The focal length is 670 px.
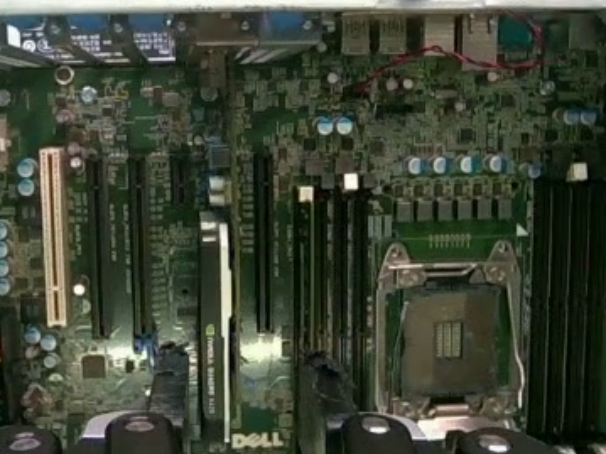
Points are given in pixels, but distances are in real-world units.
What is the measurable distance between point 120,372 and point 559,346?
8.95 inches

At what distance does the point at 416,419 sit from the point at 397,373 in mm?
26

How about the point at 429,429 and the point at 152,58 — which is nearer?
the point at 152,58

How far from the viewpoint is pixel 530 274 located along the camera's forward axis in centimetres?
36.4

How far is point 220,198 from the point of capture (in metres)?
0.27

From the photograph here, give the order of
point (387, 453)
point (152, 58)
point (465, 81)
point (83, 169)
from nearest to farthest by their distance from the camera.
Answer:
point (387, 453) < point (152, 58) < point (83, 169) < point (465, 81)

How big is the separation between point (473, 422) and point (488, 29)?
0.20m

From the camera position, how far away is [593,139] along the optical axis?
1.168ft

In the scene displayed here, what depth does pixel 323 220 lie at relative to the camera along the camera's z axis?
0.34m

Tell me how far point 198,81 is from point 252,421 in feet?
0.57

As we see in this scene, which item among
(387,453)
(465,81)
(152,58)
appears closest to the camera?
(387,453)

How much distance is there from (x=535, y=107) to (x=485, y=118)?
1.07 inches

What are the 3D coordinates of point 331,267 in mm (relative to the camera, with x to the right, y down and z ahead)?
(14, 20, 342)

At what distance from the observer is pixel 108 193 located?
317 millimetres

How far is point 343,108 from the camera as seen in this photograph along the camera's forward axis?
1.087 ft

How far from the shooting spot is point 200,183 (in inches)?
12.77

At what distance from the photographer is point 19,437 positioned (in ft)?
0.32

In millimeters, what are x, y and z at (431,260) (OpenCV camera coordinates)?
(64, 16, 351)

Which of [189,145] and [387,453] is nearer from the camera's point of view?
[387,453]

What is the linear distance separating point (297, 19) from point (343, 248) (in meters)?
0.15

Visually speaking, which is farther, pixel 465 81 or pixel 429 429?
pixel 429 429

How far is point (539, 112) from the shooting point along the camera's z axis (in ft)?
1.15

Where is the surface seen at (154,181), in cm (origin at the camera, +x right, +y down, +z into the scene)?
(-7.3, -2.2, 32.1)
